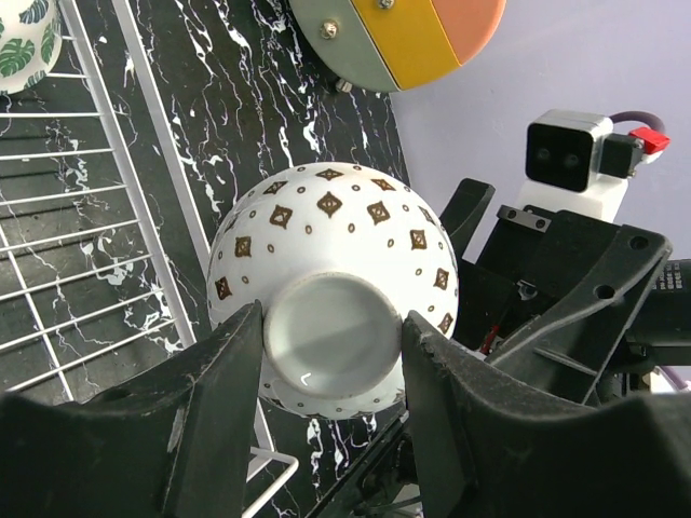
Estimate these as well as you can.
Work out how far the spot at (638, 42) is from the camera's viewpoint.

55.5 cm

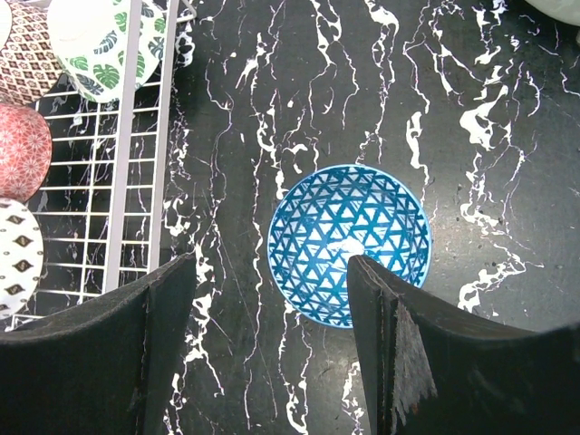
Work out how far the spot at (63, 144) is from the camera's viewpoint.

43.2 cm

